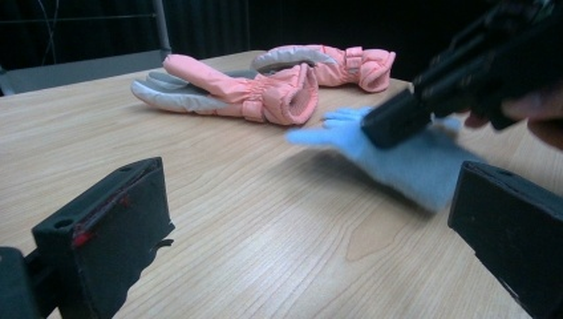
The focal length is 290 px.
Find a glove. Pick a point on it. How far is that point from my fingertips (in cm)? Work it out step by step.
Where the fingertips would meet: pixel (306, 178), depth ≈ 11.4 cm
Glove: pixel (355, 65), depth ≈ 40.0 cm
Forward = object depth - fingertip depth = 40.0 - 11.4 = 28.6 cm
Right of the fingertips ≈ 9.3 cm
Down from the fingertips ≈ -13.8 cm
Total distance = √(forward² + right² + down²) = √(28.6² + 9.3² + (-13.8)²) = 33.1 cm
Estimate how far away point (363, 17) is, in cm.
75.7
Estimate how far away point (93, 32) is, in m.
1.36
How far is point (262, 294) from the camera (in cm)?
14.4
